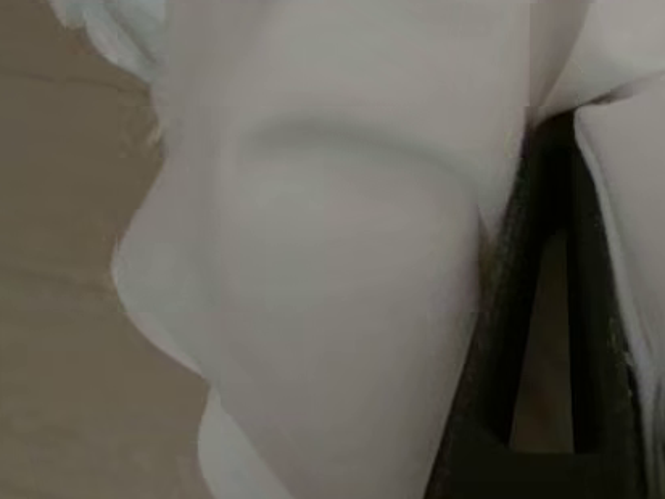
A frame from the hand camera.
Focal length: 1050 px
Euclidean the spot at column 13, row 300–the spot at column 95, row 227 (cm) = 10.8
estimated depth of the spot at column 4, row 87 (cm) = 115.0
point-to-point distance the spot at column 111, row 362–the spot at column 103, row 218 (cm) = 14.1
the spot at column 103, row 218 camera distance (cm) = 107.4
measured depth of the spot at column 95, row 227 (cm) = 107.5
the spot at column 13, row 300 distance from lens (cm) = 109.7
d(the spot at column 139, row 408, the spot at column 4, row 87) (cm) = 37.3
